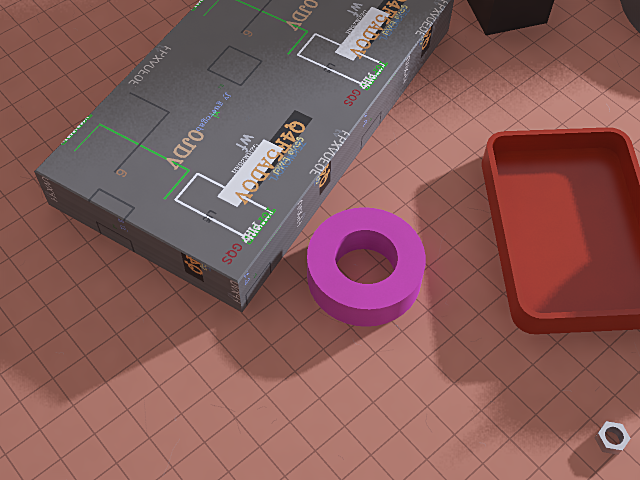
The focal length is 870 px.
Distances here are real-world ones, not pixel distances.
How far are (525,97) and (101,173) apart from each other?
0.830ft

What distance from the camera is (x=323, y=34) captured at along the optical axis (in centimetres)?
50.3

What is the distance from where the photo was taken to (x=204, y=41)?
19.65 inches

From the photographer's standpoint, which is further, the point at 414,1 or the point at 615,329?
the point at 414,1

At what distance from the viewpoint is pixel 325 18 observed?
0.51 metres

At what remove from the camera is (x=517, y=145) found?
1.616 feet

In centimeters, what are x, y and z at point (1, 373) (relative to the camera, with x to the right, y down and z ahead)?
(-15.5, 6.5, 42.4)

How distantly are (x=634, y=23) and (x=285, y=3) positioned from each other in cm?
22.4

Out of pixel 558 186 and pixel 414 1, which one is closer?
pixel 558 186

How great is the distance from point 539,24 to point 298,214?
22.2 cm

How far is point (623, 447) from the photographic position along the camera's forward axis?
40.1 cm

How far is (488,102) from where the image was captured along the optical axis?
520mm

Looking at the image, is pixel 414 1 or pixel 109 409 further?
pixel 414 1

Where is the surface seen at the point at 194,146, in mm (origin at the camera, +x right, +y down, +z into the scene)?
(-66, -49, 459)

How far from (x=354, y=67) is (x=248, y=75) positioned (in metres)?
0.06

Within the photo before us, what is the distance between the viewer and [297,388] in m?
0.42

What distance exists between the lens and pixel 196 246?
1.398 ft
